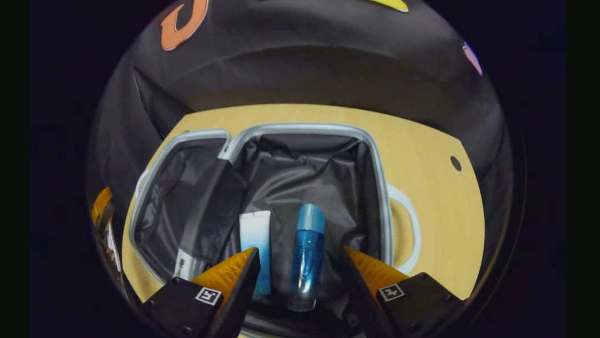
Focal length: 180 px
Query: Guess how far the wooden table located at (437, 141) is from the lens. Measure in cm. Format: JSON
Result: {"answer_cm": 39}
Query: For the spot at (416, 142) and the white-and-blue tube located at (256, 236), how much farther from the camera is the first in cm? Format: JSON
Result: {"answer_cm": 15}
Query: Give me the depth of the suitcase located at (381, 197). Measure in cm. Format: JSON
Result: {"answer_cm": 21}
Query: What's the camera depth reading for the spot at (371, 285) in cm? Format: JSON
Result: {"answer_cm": 8}
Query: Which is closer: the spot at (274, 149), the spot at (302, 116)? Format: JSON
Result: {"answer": "spot at (274, 149)"}
